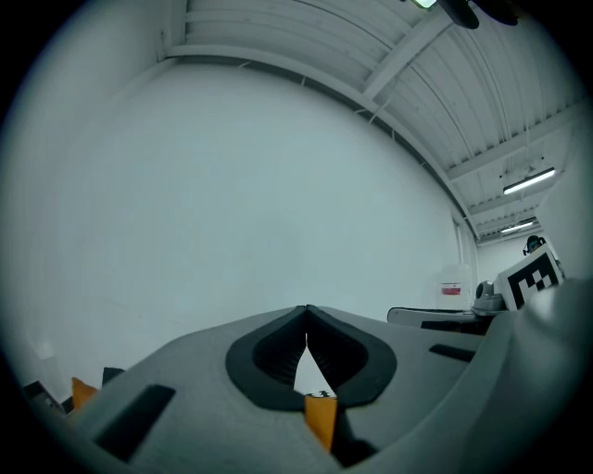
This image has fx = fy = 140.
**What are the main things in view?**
In view are a grey and black gripper, a plain white wall, a ceiling with beams and lights, and a black-and-white patterned marker.

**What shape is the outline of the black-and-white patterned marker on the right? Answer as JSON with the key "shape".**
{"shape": "square"}

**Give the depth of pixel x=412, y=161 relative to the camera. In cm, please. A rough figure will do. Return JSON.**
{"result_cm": 128}

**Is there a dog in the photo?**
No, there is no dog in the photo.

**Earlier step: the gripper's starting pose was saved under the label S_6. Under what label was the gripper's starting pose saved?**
The gripper's starting pose was saved under the label S_6.

